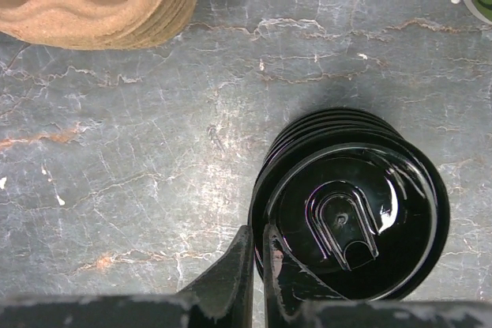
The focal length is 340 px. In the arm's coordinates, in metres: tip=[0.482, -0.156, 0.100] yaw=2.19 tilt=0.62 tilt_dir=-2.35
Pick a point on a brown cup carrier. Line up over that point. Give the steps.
Brown cup carrier: at (69, 24)
Where the gripper would land: (274, 184)
Gap right in the picture ≈ -0.074 m
Gap up in the picture ≈ 0.085 m
Picture right, in the arm's axes = (cos(yaw), sin(yaw)) = (cos(2.19), sin(2.19)) = (-0.580, 0.814)
Picture up, in the arm's axes = (-sin(yaw), cos(yaw)) = (-0.814, -0.580)
Move = gap right × picture right + gap up × picture up = -0.074 × (-0.580, 0.814) + 0.085 × (-0.814, -0.580) = (-0.026, -0.110) m
Target = tip + move = (0.482, -0.156) + (-0.026, -0.110) = (0.456, -0.266) m
Length of the move = √((-0.026)² + (-0.110)²) = 0.113 m
Lined up to begin with (within 0.02 m)? 0.113 ≥ 0.02, so no
